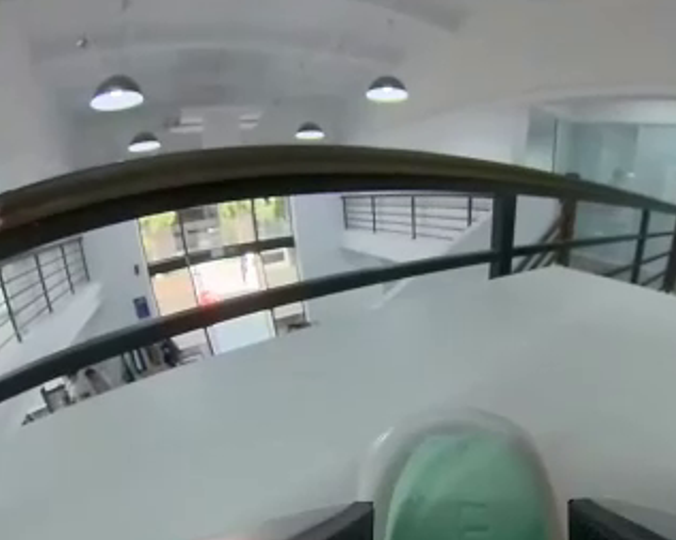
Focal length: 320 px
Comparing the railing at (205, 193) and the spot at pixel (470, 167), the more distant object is the spot at pixel (470, 167).
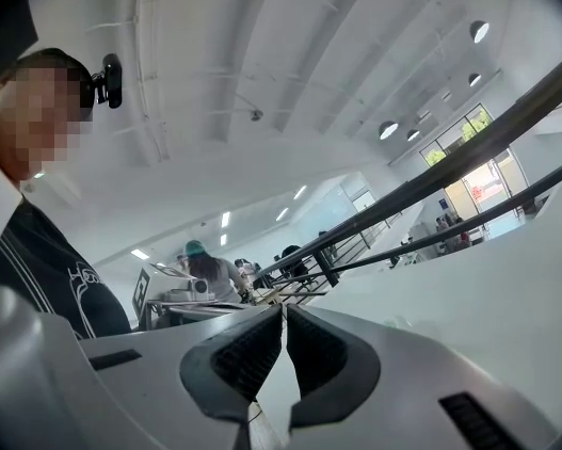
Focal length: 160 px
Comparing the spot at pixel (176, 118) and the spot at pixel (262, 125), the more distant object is the spot at pixel (262, 125).
